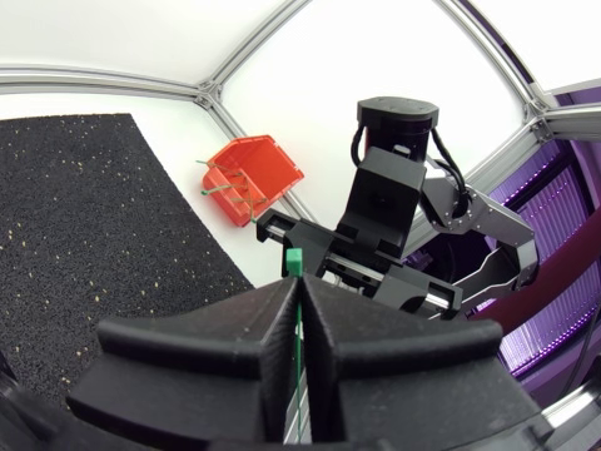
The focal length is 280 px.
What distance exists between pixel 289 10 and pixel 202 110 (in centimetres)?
40.2

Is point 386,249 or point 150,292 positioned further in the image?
point 150,292

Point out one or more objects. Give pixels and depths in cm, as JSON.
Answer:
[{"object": "red box", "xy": [251, 176], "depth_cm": 72.5}]

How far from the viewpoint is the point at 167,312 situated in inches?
12.83

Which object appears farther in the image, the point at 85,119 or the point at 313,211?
the point at 313,211

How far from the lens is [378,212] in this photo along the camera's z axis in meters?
0.185

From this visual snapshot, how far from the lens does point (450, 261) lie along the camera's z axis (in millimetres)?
941

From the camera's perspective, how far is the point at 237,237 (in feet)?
1.839

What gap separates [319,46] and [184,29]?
37.8 centimetres

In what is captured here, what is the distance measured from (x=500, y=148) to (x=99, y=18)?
97.7 centimetres

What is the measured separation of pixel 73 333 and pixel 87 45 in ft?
1.661

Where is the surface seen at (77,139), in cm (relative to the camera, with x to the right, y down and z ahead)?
(-35.6, -12.8, 33.3)

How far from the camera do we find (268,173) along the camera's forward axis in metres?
0.712

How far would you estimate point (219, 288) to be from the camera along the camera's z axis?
1.398 feet

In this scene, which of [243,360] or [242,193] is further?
[242,193]

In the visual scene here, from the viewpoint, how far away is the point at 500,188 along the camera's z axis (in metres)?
2.199

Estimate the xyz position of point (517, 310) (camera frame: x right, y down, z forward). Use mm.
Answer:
(1733, 717, 1718)

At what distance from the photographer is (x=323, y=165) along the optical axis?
2.594ft
